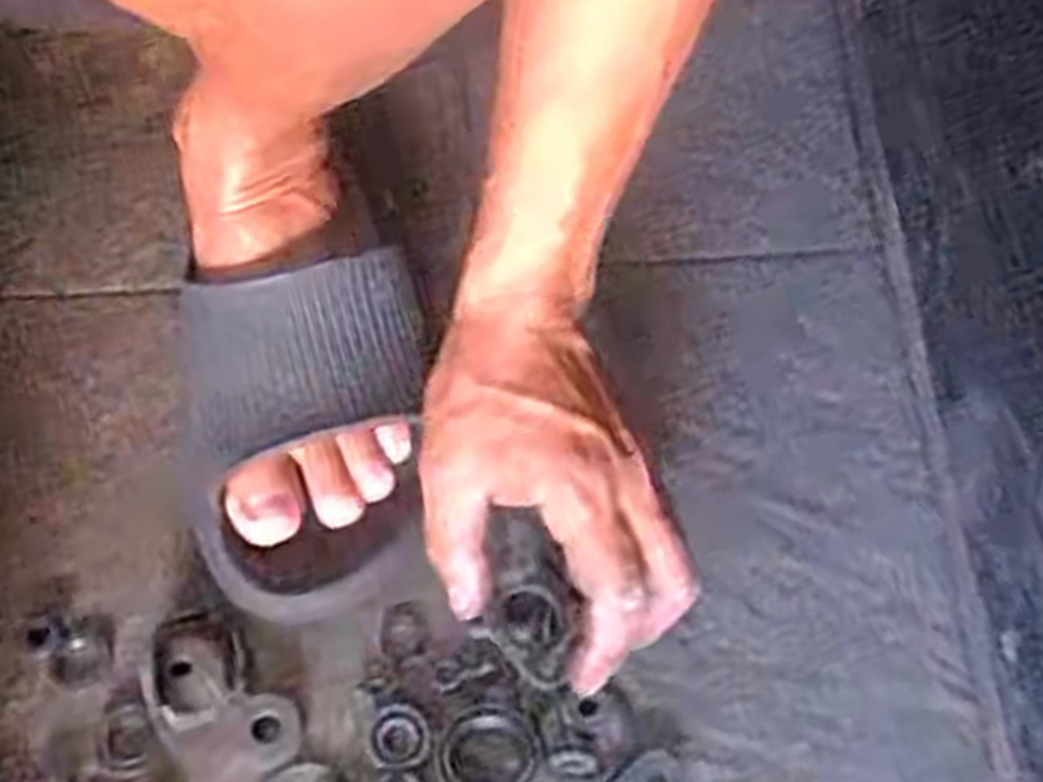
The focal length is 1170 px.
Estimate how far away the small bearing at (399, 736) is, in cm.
44.9
